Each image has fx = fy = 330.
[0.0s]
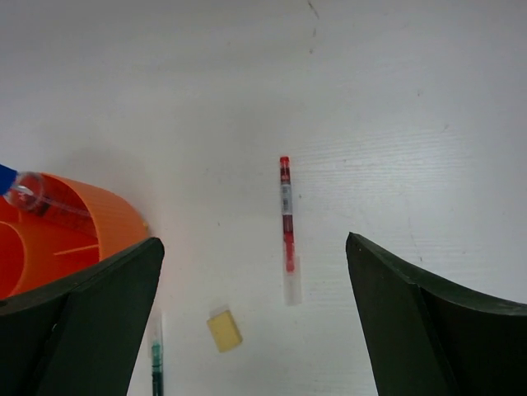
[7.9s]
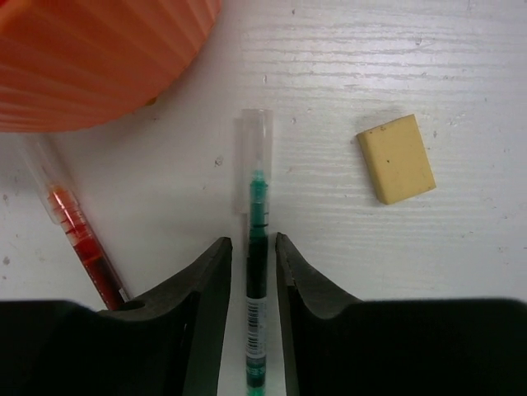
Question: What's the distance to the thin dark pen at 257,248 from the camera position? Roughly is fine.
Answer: Approximately 0.14 m.

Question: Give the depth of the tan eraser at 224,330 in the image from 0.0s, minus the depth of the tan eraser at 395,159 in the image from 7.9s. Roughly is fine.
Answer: 0.17 m.

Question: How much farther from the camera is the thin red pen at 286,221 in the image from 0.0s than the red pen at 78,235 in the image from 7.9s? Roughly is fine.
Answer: 0.17 m.

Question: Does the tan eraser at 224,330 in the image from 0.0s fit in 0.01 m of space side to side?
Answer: No.

